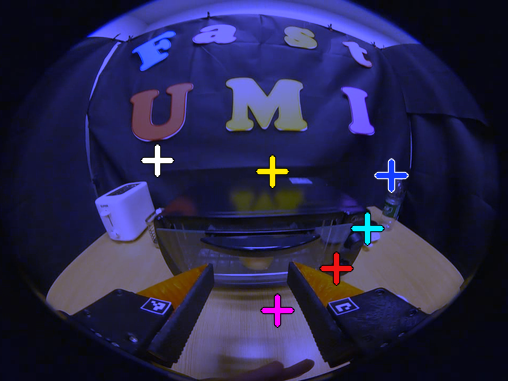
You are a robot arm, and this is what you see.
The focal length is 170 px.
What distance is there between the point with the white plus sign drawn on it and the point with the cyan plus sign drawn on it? About 70.6 cm
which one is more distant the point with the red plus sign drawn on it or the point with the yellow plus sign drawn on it The point with the yellow plus sign drawn on it
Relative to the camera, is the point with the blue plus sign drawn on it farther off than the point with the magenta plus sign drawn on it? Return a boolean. True
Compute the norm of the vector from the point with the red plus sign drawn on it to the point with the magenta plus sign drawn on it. About 12.6 cm
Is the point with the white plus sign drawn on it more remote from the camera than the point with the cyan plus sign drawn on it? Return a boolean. True
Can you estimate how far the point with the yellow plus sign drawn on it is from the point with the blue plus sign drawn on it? About 61.0 cm
